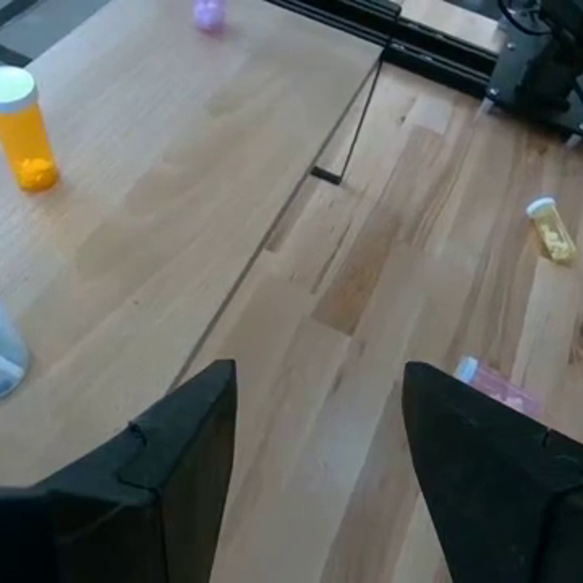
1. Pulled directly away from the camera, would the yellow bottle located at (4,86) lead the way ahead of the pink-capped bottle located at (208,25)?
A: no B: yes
A
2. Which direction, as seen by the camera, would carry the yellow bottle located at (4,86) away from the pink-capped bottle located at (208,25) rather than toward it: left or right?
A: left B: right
A
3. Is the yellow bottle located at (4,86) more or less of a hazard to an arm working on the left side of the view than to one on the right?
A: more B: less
A
